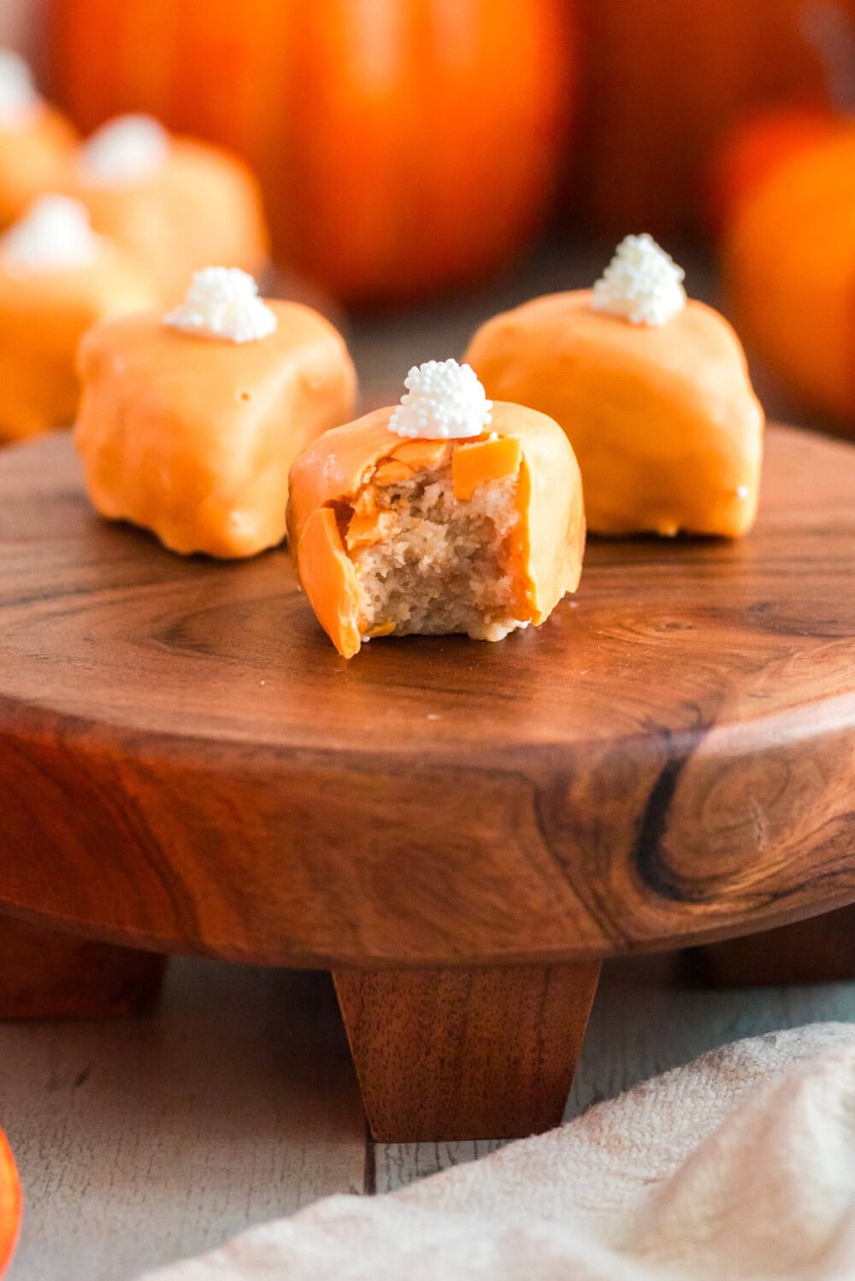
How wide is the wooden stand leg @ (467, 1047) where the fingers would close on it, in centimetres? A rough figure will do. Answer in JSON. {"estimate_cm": 3}
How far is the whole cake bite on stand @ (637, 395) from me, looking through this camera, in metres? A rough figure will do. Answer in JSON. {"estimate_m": 0.33}
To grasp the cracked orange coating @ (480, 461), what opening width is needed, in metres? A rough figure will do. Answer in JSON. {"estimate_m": 0.04}
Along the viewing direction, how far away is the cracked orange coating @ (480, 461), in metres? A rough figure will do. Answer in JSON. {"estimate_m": 0.30}
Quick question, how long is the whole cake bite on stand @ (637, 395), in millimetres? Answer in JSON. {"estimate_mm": 42}
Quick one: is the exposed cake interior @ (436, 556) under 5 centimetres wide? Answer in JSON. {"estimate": true}
